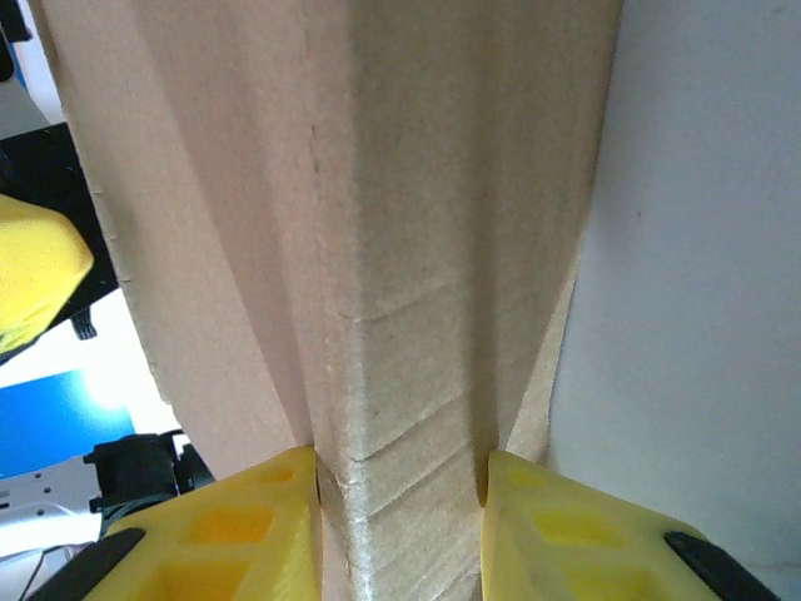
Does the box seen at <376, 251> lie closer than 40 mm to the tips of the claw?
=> No.
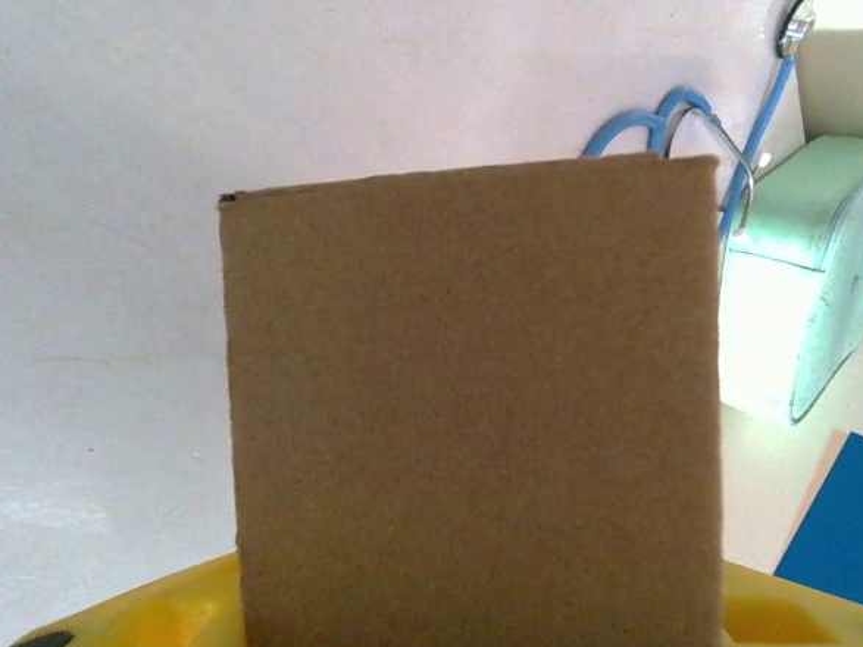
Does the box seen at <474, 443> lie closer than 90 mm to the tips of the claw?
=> Yes.
